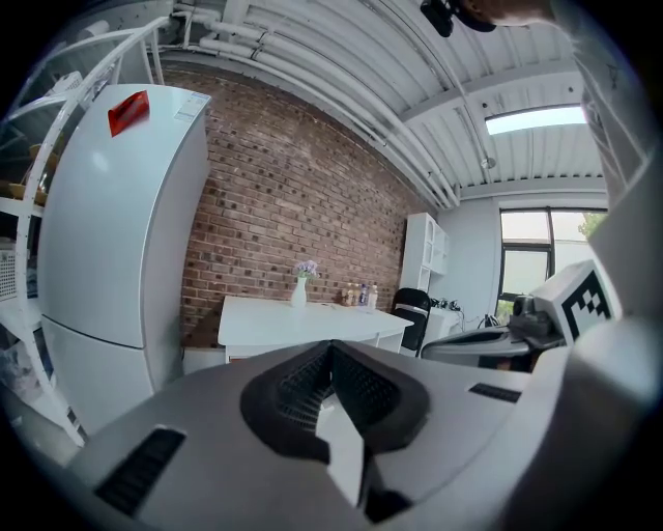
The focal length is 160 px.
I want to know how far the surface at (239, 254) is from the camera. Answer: 0.940 metres
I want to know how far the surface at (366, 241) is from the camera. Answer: 1.578 metres
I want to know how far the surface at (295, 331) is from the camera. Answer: 0.642 metres
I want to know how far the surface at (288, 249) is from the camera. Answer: 1.129 metres
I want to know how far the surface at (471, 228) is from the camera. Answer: 2.211 metres
